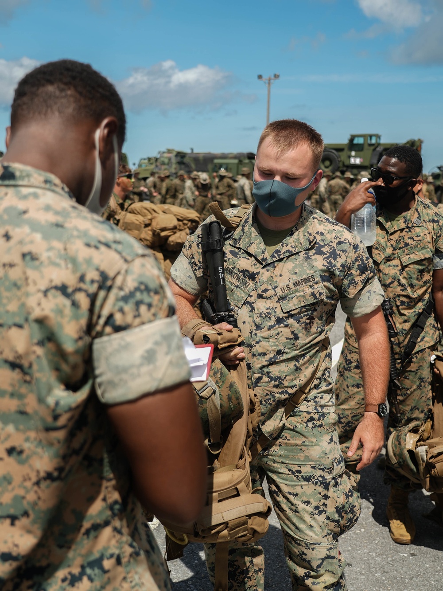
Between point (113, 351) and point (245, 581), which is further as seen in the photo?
point (245, 581)

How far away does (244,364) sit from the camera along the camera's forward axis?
2.27 meters

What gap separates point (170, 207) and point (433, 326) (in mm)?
3589

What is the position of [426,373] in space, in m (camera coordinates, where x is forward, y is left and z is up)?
(3.68, -1.31, -0.49)

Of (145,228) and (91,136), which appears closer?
(91,136)

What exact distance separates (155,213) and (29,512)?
536 cm

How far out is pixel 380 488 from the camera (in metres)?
4.10

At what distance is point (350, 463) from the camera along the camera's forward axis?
12.1 feet

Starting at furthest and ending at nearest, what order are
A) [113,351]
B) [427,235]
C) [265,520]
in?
1. [427,235]
2. [265,520]
3. [113,351]

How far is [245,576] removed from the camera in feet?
8.25

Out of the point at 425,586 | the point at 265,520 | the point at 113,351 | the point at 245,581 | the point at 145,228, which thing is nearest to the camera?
the point at 113,351

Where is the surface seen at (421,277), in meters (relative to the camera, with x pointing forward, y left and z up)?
(3.63, -1.26, 0.11)

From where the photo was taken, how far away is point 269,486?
245 centimetres

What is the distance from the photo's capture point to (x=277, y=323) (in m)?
2.37

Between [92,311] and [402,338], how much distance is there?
3.04 metres

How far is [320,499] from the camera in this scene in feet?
7.59

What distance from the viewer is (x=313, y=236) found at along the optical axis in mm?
2459

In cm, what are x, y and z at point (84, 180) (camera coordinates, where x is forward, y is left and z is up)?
(112, 27, 22)

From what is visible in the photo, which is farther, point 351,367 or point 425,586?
point 351,367

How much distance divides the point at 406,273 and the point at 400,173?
643mm

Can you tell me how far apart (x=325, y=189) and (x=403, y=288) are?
18.1m

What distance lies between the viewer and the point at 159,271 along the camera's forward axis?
1.04 meters

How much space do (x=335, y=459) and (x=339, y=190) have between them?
19.9 m
